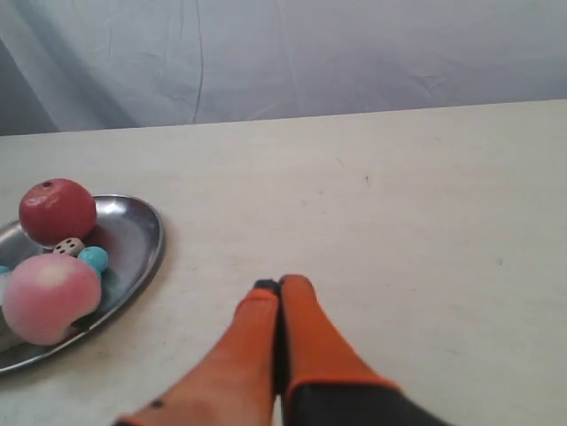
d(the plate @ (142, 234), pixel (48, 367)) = 16.5cm.
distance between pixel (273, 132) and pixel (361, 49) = 20.9cm.
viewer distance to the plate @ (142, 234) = 50.3cm.
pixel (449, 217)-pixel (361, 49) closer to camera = Pixel (449, 217).
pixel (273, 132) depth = 66.2cm.
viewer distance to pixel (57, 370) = 37.8cm.
